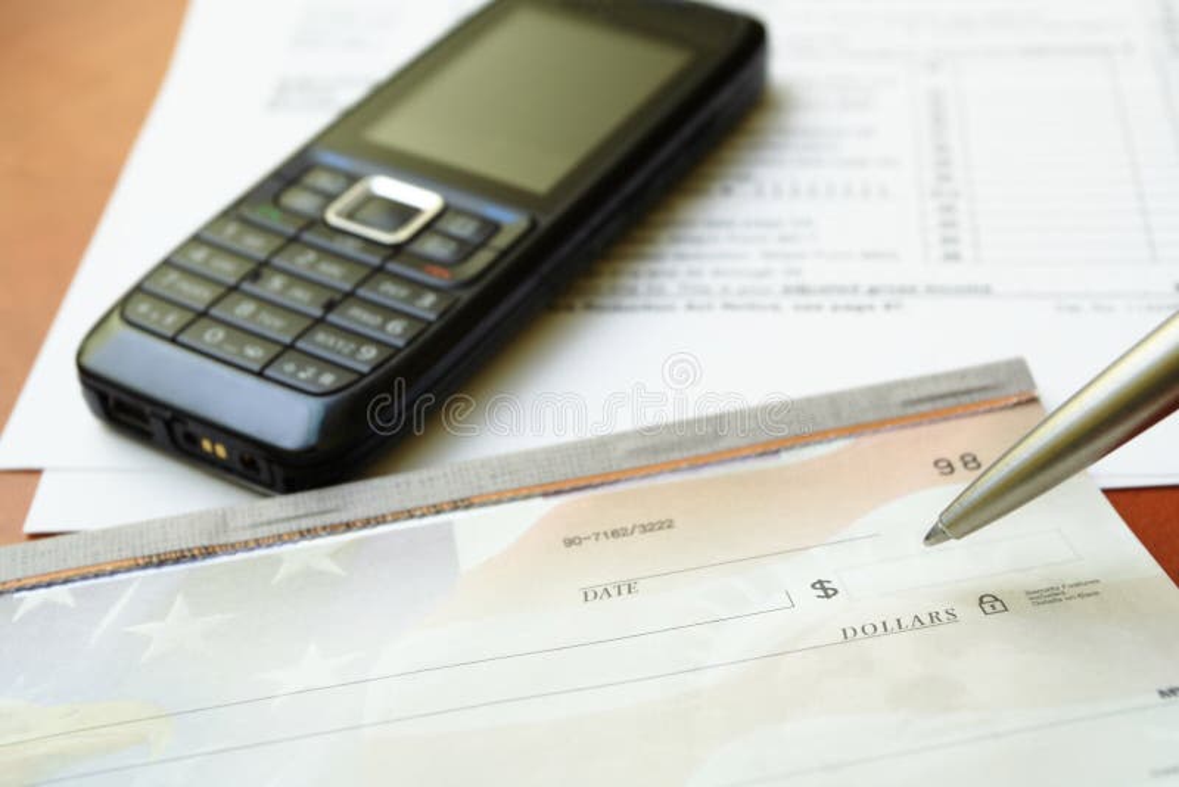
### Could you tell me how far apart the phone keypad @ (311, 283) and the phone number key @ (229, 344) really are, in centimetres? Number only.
1.4

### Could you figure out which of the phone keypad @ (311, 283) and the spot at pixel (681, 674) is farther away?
phone keypad @ (311, 283)

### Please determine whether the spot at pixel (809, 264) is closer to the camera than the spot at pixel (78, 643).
no

